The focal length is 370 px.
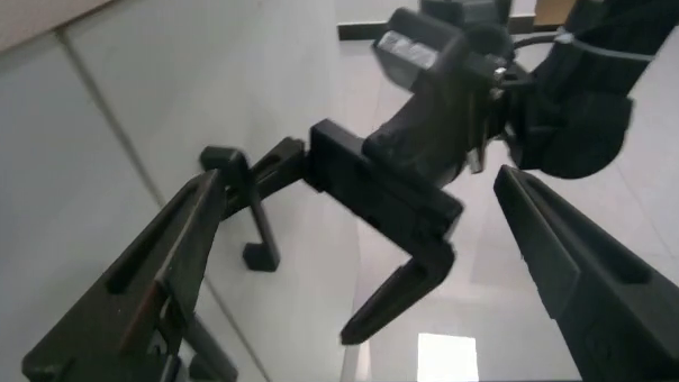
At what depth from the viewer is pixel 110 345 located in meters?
0.064

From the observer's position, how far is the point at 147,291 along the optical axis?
0.074 meters

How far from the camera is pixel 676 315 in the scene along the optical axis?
0.224 ft

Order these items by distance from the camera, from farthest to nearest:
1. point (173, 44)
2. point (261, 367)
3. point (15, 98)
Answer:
1. point (261, 367)
2. point (173, 44)
3. point (15, 98)

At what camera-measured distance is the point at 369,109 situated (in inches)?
62.77

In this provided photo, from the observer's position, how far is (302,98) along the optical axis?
0.375m

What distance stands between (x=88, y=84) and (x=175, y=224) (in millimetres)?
76

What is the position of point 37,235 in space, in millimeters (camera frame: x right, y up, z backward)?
(-97, -14, -115)

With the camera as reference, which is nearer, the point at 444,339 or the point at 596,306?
the point at 596,306

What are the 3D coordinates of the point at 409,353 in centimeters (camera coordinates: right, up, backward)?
(15.0, -34.7, -77.4)

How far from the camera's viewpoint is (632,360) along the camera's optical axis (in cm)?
6.9

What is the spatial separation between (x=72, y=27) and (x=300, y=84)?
0.253 meters

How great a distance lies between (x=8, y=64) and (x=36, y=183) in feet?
0.117

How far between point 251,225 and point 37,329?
15.5cm

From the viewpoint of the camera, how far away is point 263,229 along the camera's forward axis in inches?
9.10

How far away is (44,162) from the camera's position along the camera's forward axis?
0.116m

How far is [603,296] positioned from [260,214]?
180mm

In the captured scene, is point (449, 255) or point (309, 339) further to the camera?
point (309, 339)

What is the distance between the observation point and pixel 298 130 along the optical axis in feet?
1.197

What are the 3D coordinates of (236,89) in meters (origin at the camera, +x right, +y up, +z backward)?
(-0.066, 0.066, -0.237)

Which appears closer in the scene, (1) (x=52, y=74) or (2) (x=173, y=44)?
(1) (x=52, y=74)

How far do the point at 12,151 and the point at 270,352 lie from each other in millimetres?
270

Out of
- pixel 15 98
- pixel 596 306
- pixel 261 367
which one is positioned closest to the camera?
pixel 596 306
